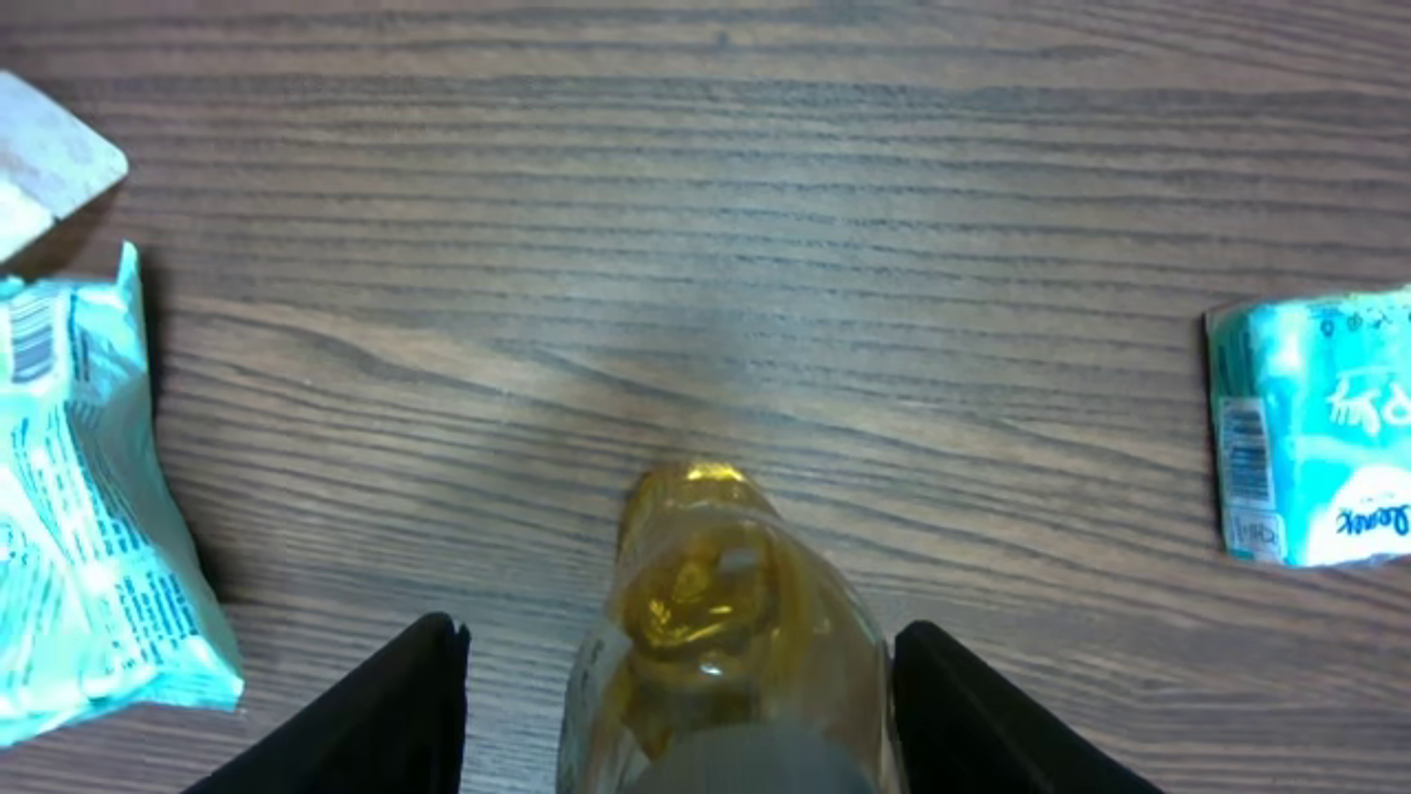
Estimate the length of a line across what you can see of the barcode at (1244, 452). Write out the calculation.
Real size ≈ 3.0 cm
Opposite edges: (1240, 401), (1249, 504)
Size in pixels = √((1249 - 1240)² + (504 - 401)²) = 103 px
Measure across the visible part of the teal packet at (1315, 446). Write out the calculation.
Real size ≈ 7.4 cm
Opposite edges: (1307, 297), (1323, 564)
Size in pixels = √((1323 - 1307)² + (564 - 297)²) = 267 px
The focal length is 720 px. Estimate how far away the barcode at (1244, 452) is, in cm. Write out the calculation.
Depth = focal length · real size / size in pixels = 720 · 3.0 / 103 = 21.0 cm
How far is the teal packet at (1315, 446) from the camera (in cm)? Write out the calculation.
Depth = focal length · real size / size in pixels = 720 · 7.4 / 267 = 20.0 cm
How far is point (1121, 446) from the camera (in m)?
0.22
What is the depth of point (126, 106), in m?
0.20
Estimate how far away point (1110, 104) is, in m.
0.22
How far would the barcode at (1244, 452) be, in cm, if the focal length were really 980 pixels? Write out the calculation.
Depth = focal length · real size / size in pixels = 980 · 3.0 / 103 = 28.5 cm
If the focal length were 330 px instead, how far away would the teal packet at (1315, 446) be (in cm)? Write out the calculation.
Depth = focal length · real size / size in pixels = 330 · 7.4 / 267 = 9.1 cm
